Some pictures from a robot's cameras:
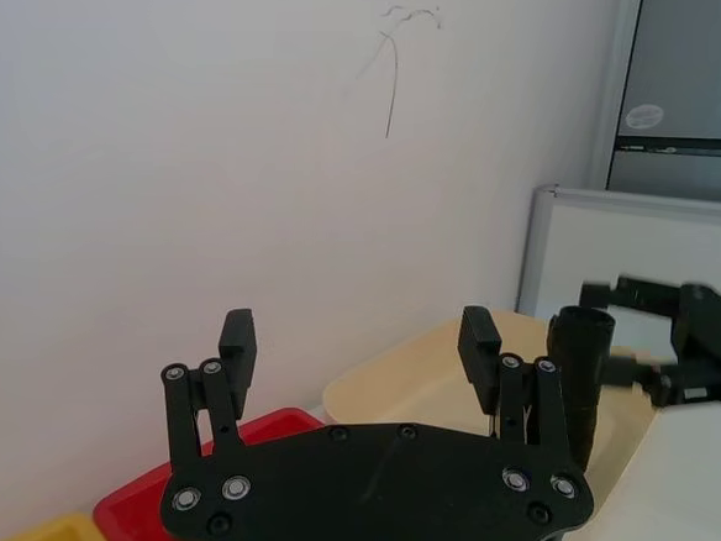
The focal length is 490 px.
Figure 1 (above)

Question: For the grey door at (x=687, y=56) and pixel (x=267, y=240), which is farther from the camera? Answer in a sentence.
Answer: Between the grey door at (x=687, y=56) and pixel (x=267, y=240), the greater distance from the camera belongs to the grey door at (x=687, y=56).

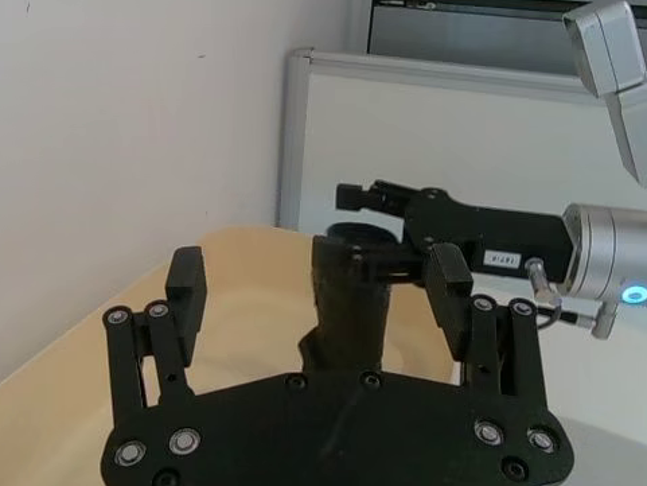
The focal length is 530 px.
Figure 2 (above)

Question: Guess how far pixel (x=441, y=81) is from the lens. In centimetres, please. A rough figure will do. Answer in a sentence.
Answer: In this image, the depth of pixel (x=441, y=81) is roughly 70 cm.

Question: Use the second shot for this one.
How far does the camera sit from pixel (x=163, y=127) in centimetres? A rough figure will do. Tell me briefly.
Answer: The depth of pixel (x=163, y=127) is 54 cm.

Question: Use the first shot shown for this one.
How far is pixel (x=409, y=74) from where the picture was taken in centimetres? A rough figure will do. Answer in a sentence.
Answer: Relative to the camera, pixel (x=409, y=74) sits at a depth of 56 cm.

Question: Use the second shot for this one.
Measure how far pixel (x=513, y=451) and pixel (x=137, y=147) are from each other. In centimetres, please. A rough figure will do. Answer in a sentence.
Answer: Taking depth into account, pixel (x=513, y=451) and pixel (x=137, y=147) are 47 cm apart.

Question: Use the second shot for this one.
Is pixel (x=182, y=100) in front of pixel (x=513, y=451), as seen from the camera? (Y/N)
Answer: N.

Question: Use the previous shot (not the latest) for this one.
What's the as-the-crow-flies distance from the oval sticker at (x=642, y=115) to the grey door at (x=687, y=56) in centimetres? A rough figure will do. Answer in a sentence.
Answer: From the oval sticker at (x=642, y=115) to the grey door at (x=687, y=56) it is 12 cm.

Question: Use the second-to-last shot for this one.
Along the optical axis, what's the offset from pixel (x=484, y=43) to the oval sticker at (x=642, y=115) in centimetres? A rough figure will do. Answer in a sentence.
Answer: The distance from the camera to the oval sticker at (x=642, y=115) exceeds that to pixel (x=484, y=43) by 33 cm.

